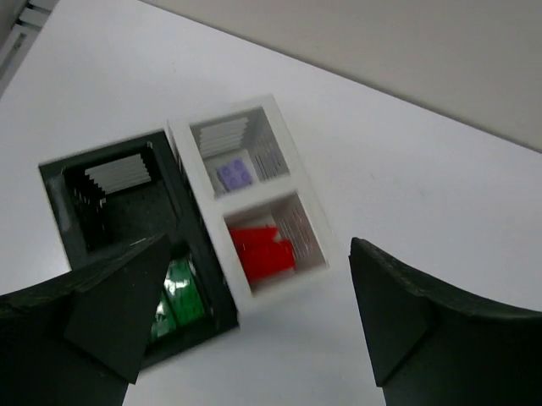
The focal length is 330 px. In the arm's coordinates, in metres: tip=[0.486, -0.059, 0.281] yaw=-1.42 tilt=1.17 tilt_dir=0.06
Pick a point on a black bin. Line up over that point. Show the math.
Black bin: pixel (58, 199)
Going straight down, the gripper lands at: (228, 269)
Gap right in the image ≈ -0.140 m
Gap up in the image ≈ 0.051 m
Image right, in the arm's axes = (cos(yaw), sin(yaw)) = (cos(-1.42), sin(-1.42)) = (0.150, -0.989)
Image up, in the arm's axes = (-sin(yaw), cos(yaw)) = (0.989, 0.150)
Move = gap right × image right + gap up × image up = -0.140 × (0.150, -0.989) + 0.051 × (0.989, 0.150) = (0.029, 0.146) m
New position = tip + move = (0.486, -0.059) + (0.029, 0.146) = (0.515, 0.087) m
Length of the move = √(0.029² + 0.146²) = 0.149 m
Lined up to begin with (within 0.02 m)? 0.149 ≥ 0.02, so no
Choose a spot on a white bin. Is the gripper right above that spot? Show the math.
White bin: pixel (196, 178)
Going straight down, the gripper lands at: (228, 269)
Gap right in the image ≈ -0.032 m
Gap up in the image ≈ 0.078 m
Image right, in the arm's axes = (cos(yaw), sin(yaw)) = (cos(-1.42), sin(-1.42)) = (0.150, -0.989)
Image up, in the arm's axes = (-sin(yaw), cos(yaw)) = (0.989, 0.150)
Move = gap right × image right + gap up × image up = -0.032 × (0.150, -0.989) + 0.078 × (0.989, 0.150) = (0.072, 0.043) m
New position = tip + move = (0.486, -0.059) + (0.072, 0.043) = (0.558, -0.016) m
Length of the move = √(0.072² + 0.043²) = 0.084 m
Lined up (within 0.02 m)? 0.084 ≥ 0.02, so no
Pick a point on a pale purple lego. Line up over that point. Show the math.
Pale purple lego: pixel (235, 174)
Going straight down, the gripper lands at: (228, 269)
Gap right in the image ≈ 0.012 m
Gap up in the image ≈ 0.119 m
Image right, in the arm's axes = (cos(yaw), sin(yaw)) = (cos(-1.42), sin(-1.42)) = (0.150, -0.989)
Image up, in the arm's axes = (-sin(yaw), cos(yaw)) = (0.989, 0.150)
Move = gap right × image right + gap up × image up = 0.012 × (0.150, -0.989) + 0.119 × (0.989, 0.150) = (0.119, 0.006) m
New position = tip + move = (0.486, -0.059) + (0.119, 0.006) = (0.605, -0.053) m
Length of the move = √(0.119² + 0.006²) = 0.119 m
Lined up to begin with (within 0.02 m)? 0.119 ≥ 0.02, so no
